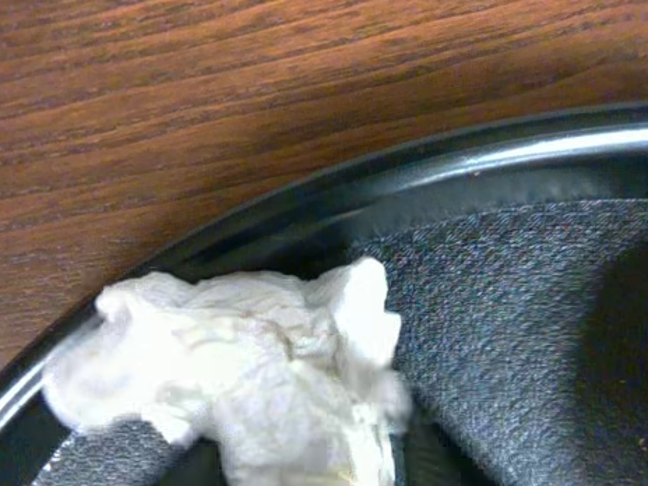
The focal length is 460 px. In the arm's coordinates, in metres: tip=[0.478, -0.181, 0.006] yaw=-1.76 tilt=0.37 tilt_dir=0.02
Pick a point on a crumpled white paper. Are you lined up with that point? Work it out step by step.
Crumpled white paper: at (257, 370)
Spot straight below the gripper: (323, 413)
Error right in the picture ≈ -0.010 m
Error up in the picture ≈ 0.014 m
Picture right, in the arm's axes = (cos(yaw), sin(yaw)) = (cos(-1.76), sin(-1.76)) = (-0.188, -0.982)
Picture up, in the arm's axes = (-sin(yaw), cos(yaw)) = (0.982, -0.188)
Move = error right * picture right + error up * picture up = -0.010 * (-0.188, -0.982) + 0.014 * (0.982, -0.188) = (0.016, 0.007) m
Target = tip + move = (0.478, -0.181) + (0.016, 0.007) = (0.494, -0.174) m
Length of the move = sqrt(0.016^2 + 0.007^2) = 0.017 m
Lined up (within 0.02 m)? 0.017 < 0.02, so yes
